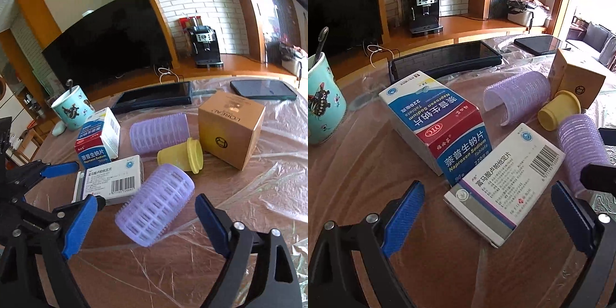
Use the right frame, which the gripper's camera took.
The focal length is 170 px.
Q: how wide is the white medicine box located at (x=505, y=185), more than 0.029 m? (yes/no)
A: yes
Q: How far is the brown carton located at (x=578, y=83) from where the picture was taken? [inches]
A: approximately 6.7 in
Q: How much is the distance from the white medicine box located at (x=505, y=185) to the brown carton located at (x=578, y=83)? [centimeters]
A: approximately 14.5 cm
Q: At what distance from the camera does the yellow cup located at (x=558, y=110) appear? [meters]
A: approximately 0.154 m
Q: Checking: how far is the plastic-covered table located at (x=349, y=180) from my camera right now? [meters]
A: approximately 0.113 m
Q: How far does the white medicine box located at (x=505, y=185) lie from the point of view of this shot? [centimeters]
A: approximately 11.4 cm
